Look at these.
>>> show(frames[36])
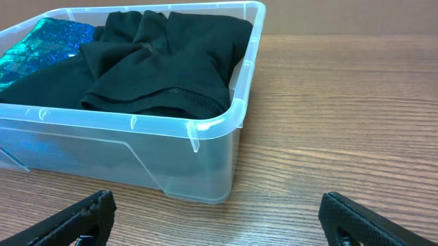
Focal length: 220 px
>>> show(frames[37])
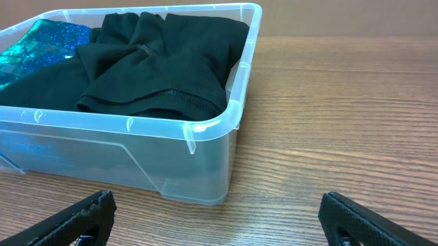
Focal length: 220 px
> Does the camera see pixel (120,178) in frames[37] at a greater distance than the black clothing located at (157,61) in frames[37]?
Yes.
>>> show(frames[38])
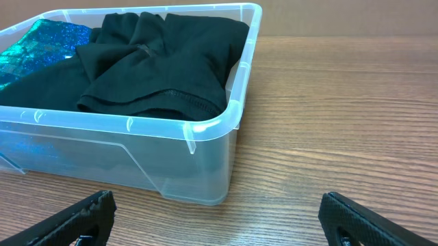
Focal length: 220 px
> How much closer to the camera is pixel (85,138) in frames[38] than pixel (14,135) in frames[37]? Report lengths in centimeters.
2.9
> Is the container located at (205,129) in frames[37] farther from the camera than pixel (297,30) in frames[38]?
No.
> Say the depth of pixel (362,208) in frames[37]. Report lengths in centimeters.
7.3
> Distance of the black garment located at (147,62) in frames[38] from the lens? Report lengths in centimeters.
20.2
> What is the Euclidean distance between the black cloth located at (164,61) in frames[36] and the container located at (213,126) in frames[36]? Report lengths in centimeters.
9.0
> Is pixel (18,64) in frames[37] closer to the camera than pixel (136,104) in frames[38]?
No.
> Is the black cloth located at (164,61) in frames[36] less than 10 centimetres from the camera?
No.
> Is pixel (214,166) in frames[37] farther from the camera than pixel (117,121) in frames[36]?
Yes.
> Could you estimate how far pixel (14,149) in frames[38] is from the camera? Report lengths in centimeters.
24.3
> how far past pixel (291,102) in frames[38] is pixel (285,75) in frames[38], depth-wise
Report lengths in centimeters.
5.8
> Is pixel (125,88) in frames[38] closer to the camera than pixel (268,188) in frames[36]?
Yes.
